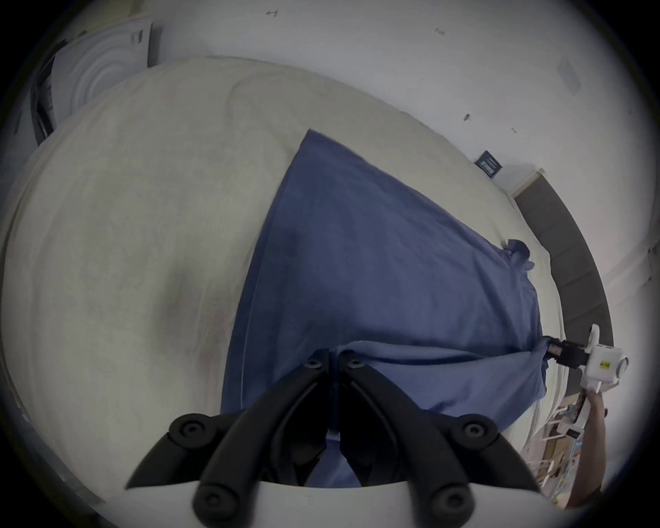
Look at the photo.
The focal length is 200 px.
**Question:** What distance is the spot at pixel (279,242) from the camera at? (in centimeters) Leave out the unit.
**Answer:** 14.7

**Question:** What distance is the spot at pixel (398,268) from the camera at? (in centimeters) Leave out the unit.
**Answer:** 18.0

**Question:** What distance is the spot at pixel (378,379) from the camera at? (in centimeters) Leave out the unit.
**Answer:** 7.3

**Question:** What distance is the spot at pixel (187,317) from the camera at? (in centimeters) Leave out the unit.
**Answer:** 10.2

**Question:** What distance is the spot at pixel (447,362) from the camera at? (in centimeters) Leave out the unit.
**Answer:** 16.3

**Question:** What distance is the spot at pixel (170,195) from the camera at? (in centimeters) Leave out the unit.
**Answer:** 12.8

